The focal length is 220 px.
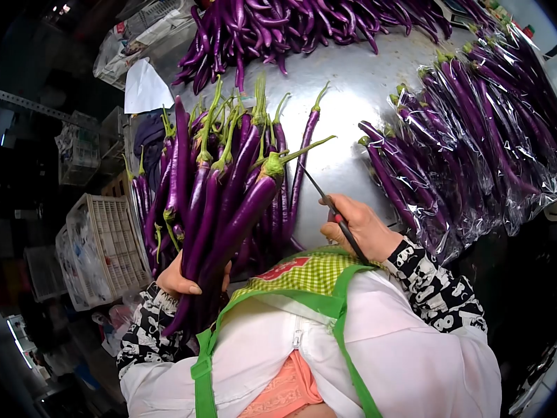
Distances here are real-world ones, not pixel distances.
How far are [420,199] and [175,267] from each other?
1.604 ft

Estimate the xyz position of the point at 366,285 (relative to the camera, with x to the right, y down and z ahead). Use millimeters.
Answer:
(108, 93, 235)

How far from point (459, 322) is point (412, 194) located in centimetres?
29.7

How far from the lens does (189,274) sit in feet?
0.960

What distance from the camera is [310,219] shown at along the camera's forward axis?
0.545 meters

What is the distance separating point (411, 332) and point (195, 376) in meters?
0.224

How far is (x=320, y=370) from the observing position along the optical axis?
14.0 cm

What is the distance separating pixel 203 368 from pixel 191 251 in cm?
17.2

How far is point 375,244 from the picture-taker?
11.37 inches

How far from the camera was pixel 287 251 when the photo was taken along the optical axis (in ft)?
1.644

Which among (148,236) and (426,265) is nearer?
(426,265)

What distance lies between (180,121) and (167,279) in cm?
28.0

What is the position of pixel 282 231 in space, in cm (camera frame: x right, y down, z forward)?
(0.9, 5.2, 48.6)

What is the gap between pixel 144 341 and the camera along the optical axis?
0.895ft

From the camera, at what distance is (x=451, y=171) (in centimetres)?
34.9

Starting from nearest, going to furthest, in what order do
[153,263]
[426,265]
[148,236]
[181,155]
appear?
[426,265] < [181,155] < [148,236] < [153,263]

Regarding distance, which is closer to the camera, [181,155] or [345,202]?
[345,202]

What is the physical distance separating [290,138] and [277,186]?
0.345m

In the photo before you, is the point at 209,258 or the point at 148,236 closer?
the point at 209,258

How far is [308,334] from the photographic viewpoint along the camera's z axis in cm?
17.9

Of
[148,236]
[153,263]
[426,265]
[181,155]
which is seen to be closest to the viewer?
[426,265]

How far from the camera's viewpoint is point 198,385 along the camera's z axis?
0.154 m

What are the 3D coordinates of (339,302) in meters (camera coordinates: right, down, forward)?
(0.055, 0.085, 0.175)
